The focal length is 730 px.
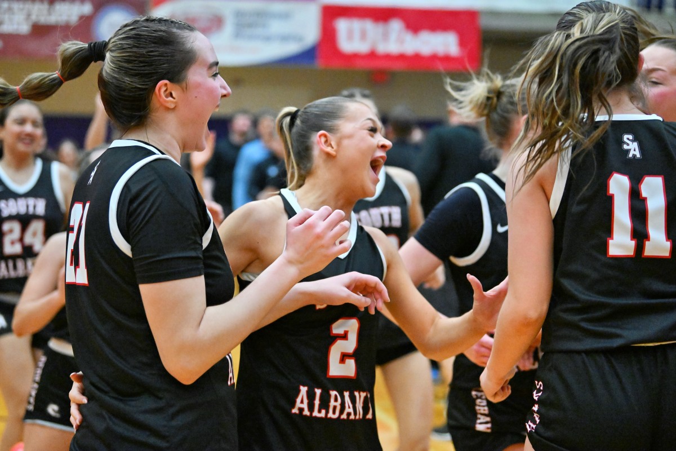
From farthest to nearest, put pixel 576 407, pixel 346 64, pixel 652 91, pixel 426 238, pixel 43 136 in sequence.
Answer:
pixel 346 64
pixel 43 136
pixel 426 238
pixel 652 91
pixel 576 407

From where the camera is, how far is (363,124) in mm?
2625

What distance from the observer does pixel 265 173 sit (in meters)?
8.35

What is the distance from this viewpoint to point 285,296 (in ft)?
6.93

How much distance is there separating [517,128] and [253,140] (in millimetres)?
6803

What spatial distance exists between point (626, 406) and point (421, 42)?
1037cm

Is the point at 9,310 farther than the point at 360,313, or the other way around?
the point at 9,310

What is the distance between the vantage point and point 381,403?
6066 mm

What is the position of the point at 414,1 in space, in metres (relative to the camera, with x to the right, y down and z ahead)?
(1.22, -3.59, 11.70)

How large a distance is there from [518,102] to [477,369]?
1202mm

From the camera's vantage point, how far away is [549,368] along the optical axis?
5.98ft

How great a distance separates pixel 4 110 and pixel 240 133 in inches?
224

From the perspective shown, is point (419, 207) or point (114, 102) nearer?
point (114, 102)

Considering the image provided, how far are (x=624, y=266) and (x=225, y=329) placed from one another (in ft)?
3.12

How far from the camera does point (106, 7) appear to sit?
410 inches

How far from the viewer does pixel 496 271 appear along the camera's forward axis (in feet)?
9.16

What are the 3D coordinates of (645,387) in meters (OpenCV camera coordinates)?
(0.72, 0.38, 1.71)

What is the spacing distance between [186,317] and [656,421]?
43.7 inches

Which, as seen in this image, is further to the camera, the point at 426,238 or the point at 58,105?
the point at 58,105

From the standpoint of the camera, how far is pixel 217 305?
69.0 inches

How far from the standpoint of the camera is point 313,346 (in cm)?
240

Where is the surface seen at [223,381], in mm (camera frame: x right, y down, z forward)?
(-287, 393, 1834)

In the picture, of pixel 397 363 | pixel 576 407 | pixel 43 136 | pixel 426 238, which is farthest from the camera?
pixel 43 136
